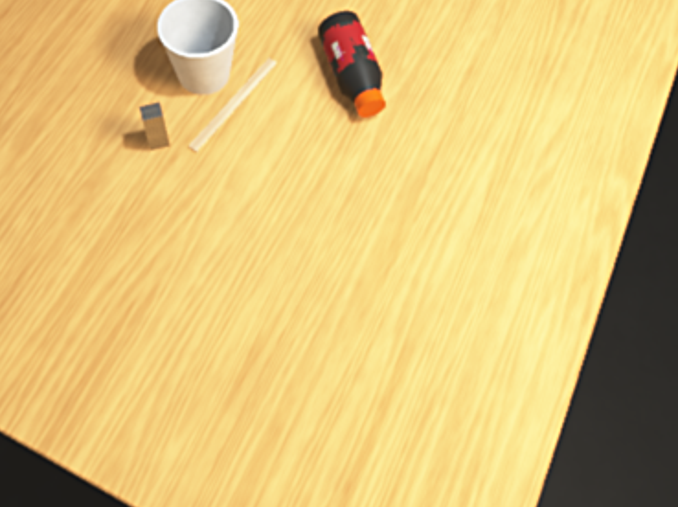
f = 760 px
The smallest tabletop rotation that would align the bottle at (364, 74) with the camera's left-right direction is 72°.
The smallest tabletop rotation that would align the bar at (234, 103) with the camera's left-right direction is 56°.
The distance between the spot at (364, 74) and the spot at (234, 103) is 5.5 inches.
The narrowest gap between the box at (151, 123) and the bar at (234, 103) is 0.8 inches.
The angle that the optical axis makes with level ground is 67°.
